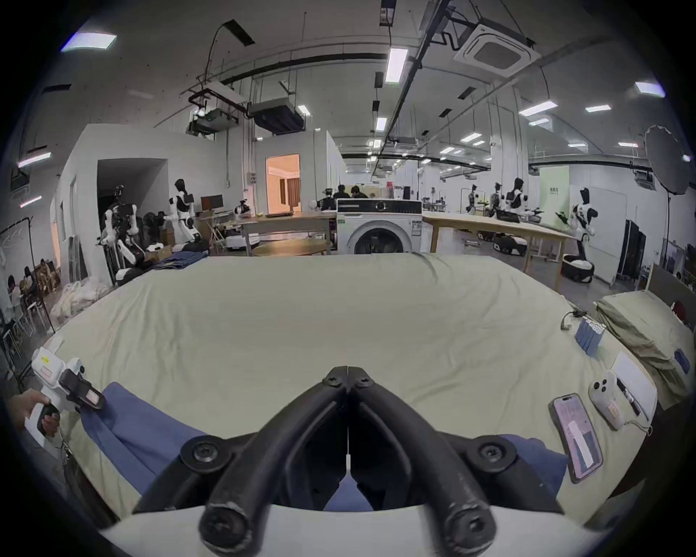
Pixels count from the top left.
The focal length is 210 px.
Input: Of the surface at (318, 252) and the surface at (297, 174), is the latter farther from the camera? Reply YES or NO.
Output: YES
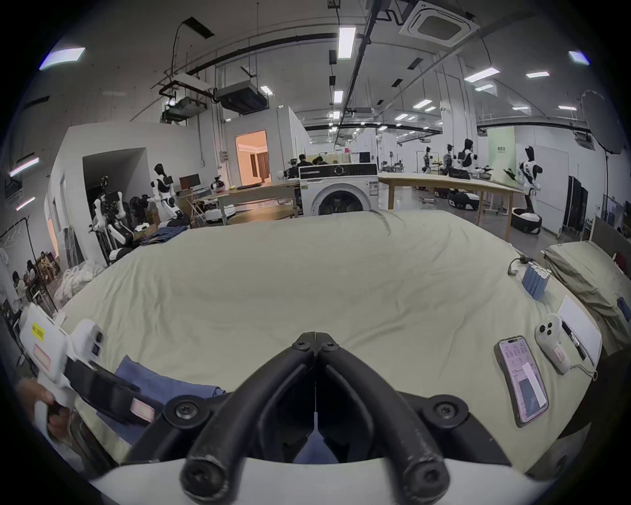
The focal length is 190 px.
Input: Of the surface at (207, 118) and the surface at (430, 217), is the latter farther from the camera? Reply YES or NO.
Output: NO
